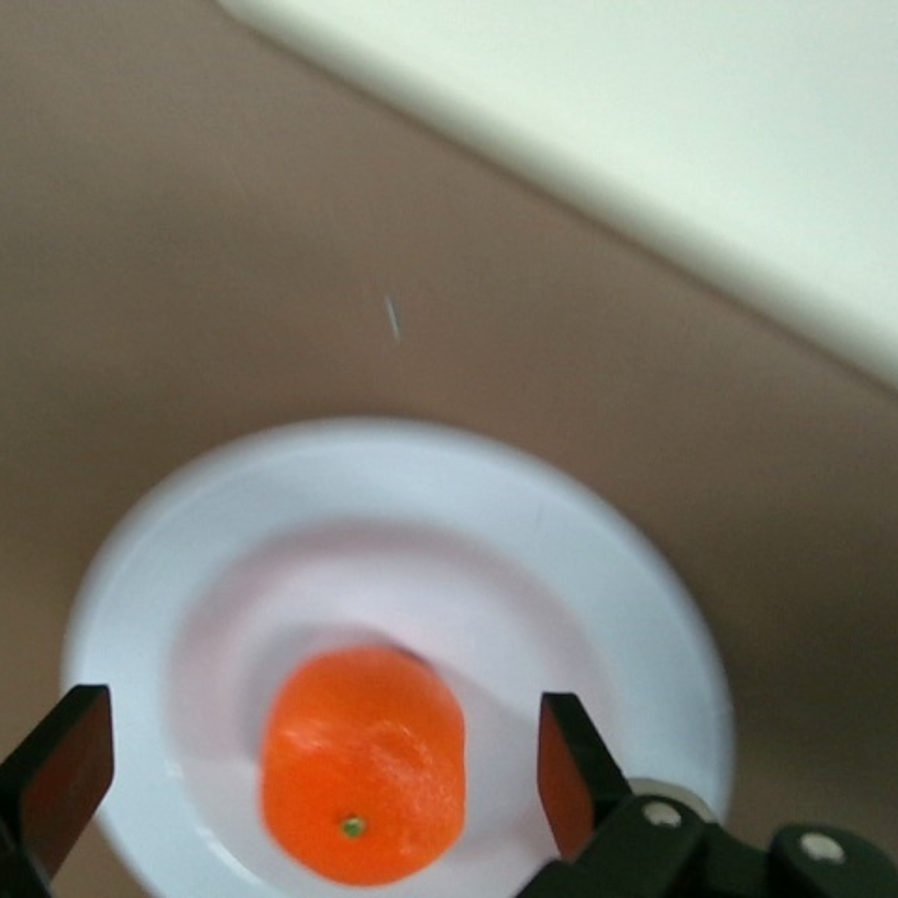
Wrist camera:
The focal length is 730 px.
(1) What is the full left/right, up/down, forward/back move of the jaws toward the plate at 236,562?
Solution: Left 35 millimetres, up 20 millimetres, forward 80 millimetres.
